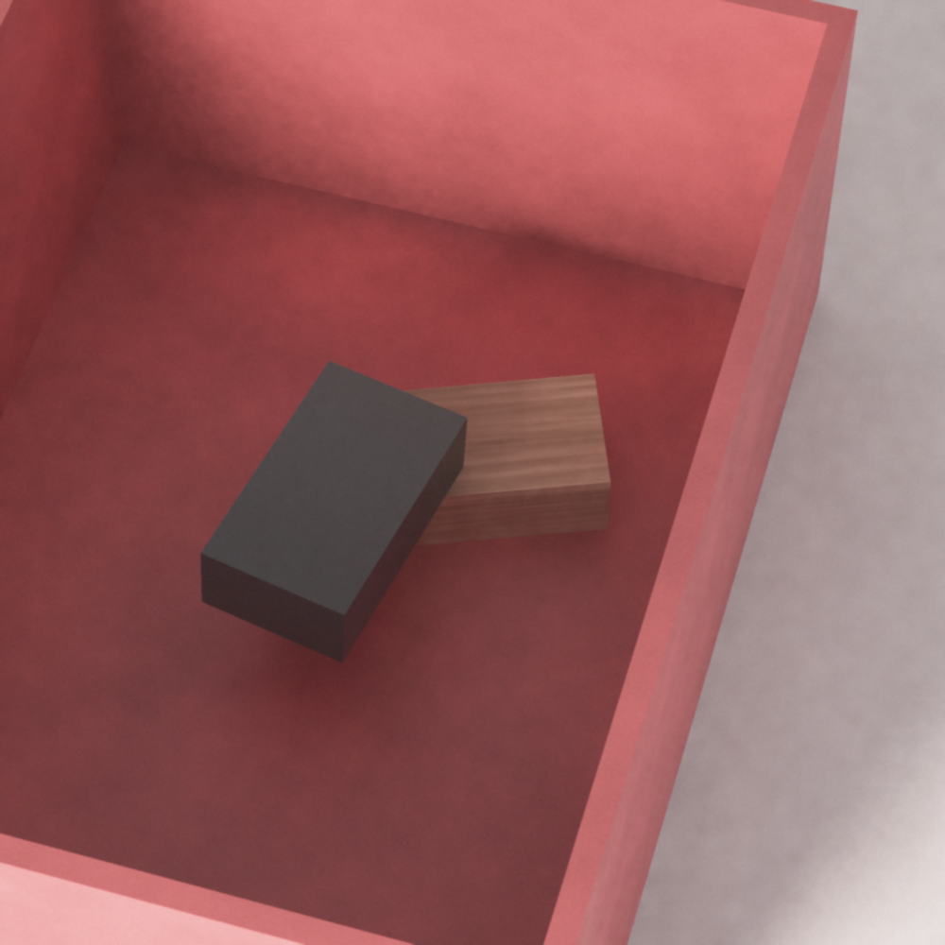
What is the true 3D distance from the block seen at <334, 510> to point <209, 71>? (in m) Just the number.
0.22
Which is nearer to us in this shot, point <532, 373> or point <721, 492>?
point <721, 492>
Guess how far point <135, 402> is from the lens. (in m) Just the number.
1.29
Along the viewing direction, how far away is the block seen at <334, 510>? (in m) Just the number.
1.18
